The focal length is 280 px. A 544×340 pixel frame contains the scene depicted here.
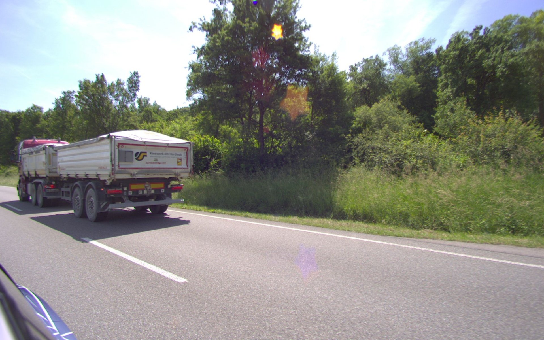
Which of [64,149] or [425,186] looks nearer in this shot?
[425,186]

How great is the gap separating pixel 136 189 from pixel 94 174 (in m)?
1.69

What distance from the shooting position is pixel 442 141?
13407 millimetres

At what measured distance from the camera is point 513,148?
33.3 ft

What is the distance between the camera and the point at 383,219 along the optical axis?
9564 millimetres

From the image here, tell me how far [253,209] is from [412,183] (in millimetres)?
6819

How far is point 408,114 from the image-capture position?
15075 mm

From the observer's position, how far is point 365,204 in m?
10.4

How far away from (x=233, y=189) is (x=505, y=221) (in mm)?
11168

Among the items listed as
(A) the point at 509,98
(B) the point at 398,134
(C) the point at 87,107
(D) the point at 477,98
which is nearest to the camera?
(B) the point at 398,134

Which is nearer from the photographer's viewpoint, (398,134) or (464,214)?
(464,214)

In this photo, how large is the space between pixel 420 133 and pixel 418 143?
2.44 meters

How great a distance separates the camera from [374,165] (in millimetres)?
13681

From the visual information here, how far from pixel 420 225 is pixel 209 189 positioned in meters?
6.70

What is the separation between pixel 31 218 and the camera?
9.92 meters

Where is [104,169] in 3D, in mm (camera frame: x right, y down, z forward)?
(-4526, 6, 7856)

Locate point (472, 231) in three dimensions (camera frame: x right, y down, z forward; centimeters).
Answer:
(585, 174, 807)

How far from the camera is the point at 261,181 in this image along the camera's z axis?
1437 cm

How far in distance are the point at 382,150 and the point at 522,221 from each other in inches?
258

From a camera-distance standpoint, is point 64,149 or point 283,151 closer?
point 64,149

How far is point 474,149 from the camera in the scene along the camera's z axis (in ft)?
38.5

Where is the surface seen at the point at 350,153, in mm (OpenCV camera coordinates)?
(4560, -844, 15529)

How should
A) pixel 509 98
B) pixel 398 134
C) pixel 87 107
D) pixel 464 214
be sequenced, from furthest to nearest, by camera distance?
pixel 87 107, pixel 509 98, pixel 398 134, pixel 464 214
